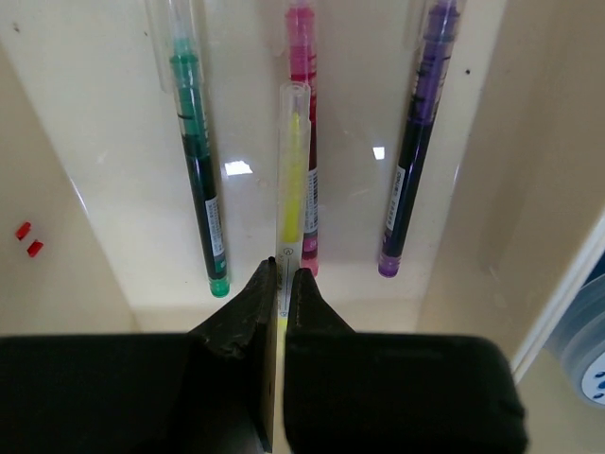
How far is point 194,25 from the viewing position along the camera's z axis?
0.376ft

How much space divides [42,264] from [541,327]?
0.164 m

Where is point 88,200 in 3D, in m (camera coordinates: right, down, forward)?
(-0.090, -0.012, 0.155)

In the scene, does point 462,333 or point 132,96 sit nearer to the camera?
point 132,96

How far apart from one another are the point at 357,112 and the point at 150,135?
0.252ft

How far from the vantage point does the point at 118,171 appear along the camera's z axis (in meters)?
0.146

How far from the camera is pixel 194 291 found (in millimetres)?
192

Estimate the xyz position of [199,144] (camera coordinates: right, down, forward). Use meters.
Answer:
(-0.037, -0.031, 0.133)

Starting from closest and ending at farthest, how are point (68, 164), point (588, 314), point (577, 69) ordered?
point (577, 69)
point (588, 314)
point (68, 164)

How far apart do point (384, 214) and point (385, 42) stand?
0.070m

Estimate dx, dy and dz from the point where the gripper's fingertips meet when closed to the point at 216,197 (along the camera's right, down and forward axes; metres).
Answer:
(-0.029, -0.030, 0.000)

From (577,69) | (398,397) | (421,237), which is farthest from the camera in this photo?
(421,237)

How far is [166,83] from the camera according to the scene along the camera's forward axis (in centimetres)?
12.6

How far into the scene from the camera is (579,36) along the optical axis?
8.4cm

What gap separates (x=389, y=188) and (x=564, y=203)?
0.072 meters

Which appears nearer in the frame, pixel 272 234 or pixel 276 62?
pixel 276 62

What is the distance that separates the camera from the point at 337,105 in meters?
0.132

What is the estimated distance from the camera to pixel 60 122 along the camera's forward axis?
13.3cm

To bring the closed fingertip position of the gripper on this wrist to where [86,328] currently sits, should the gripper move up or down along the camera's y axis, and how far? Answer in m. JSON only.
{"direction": "down", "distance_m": 0.025}

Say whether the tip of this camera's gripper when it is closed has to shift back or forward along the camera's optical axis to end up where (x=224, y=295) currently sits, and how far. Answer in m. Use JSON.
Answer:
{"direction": "forward", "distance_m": 0.040}

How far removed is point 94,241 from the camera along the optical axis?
16.4cm

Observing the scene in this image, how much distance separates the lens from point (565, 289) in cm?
9.3

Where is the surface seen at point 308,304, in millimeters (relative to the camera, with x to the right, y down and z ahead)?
(2, 20, 99)

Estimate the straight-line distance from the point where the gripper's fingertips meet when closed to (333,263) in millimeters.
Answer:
39

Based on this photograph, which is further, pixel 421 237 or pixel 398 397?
pixel 421 237

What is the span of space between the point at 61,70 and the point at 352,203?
0.116 metres

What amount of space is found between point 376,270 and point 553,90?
0.368ft
